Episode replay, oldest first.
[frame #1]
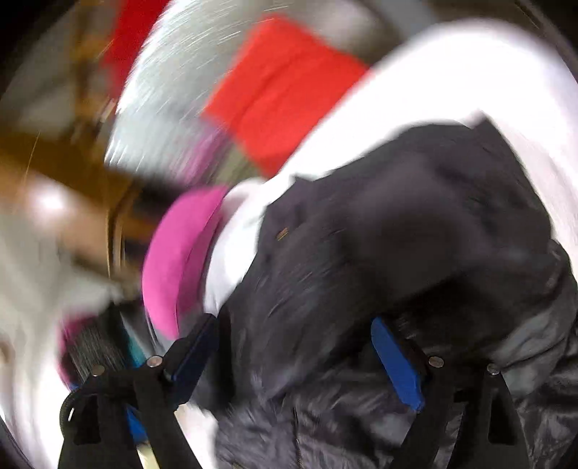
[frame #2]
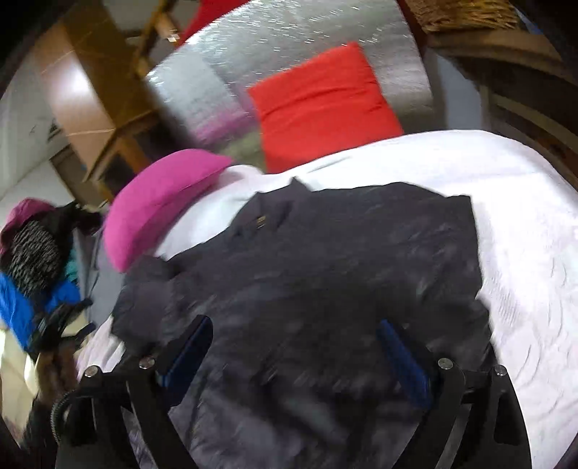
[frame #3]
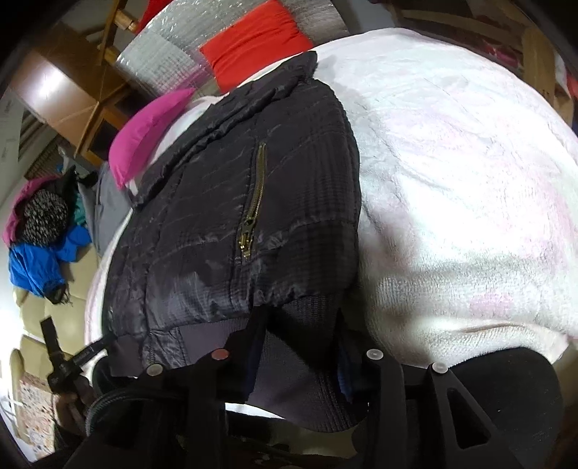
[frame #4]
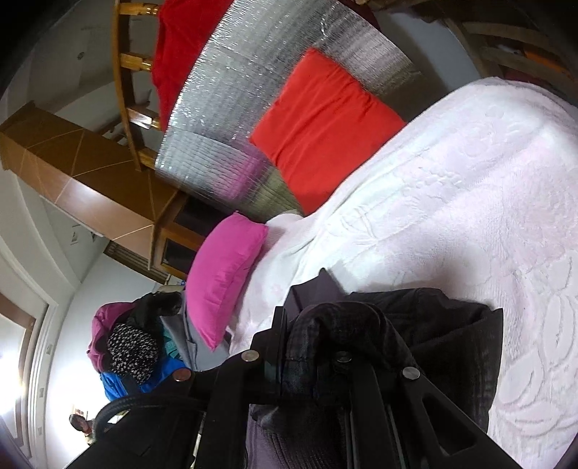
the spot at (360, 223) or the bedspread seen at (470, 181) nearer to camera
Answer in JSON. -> {"estimate": "bedspread seen at (470, 181)"}
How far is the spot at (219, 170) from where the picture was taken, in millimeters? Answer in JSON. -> {"estimate_mm": 847}
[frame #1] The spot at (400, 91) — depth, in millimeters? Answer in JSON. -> {"estimate_mm": 209}
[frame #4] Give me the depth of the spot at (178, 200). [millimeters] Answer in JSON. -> {"estimate_mm": 945}
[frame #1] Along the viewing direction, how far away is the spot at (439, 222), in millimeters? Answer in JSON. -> {"estimate_mm": 117}
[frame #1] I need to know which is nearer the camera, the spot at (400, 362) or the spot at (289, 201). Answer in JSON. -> {"estimate": "spot at (400, 362)"}
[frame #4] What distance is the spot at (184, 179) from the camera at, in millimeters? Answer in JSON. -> {"estimate_mm": 884}
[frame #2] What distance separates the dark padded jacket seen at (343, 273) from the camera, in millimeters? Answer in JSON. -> {"estimate_mm": 199}
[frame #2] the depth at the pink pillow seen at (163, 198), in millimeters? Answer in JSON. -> {"estimate_mm": 403}
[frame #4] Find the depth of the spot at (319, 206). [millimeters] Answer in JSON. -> {"estimate_mm": 603}
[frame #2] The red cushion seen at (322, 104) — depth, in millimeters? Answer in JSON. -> {"estimate_mm": 494}
